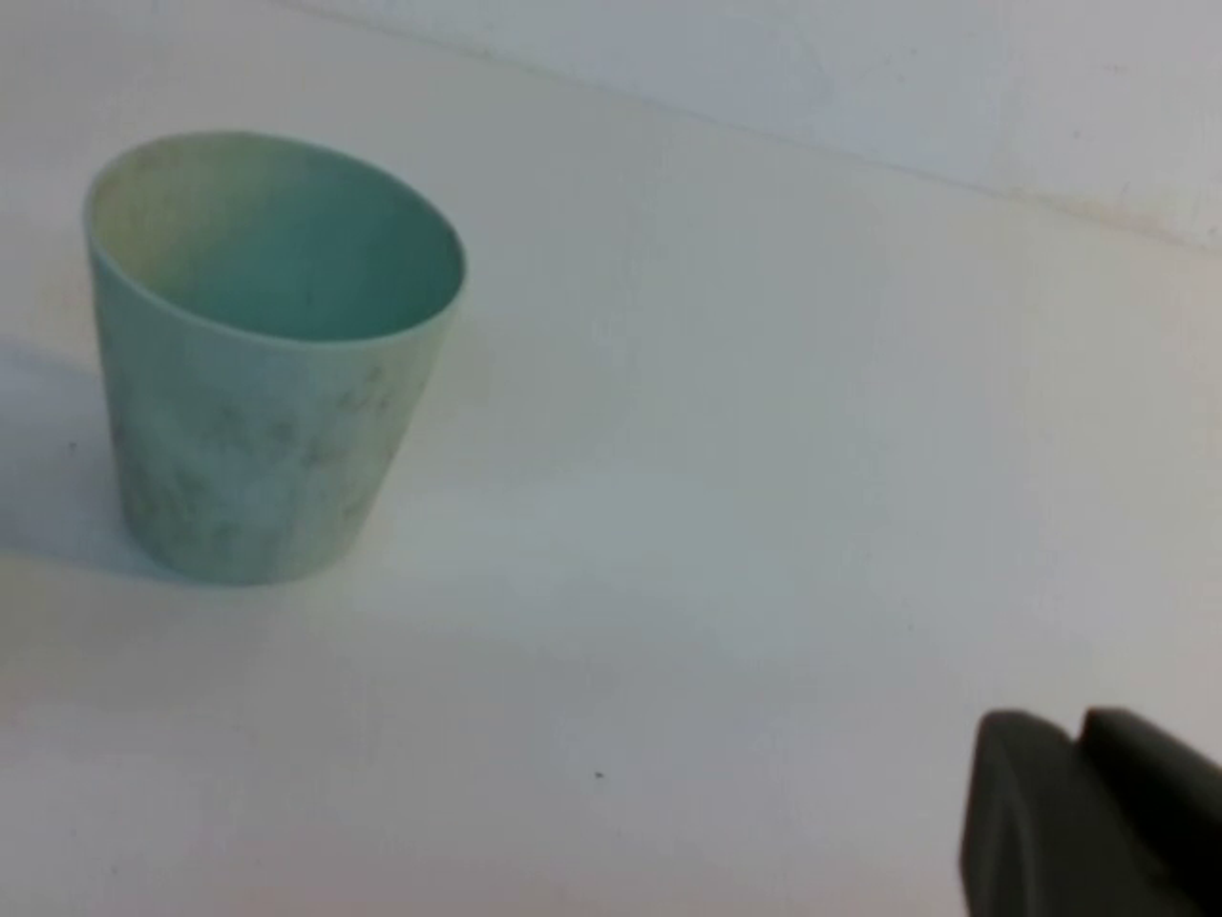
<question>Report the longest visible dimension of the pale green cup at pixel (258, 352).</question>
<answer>Somewhere around 0.106 m.</answer>
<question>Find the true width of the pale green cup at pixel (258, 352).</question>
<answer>I'd estimate 0.073 m.</answer>
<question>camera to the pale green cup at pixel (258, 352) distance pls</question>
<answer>Looks like 0.223 m.</answer>
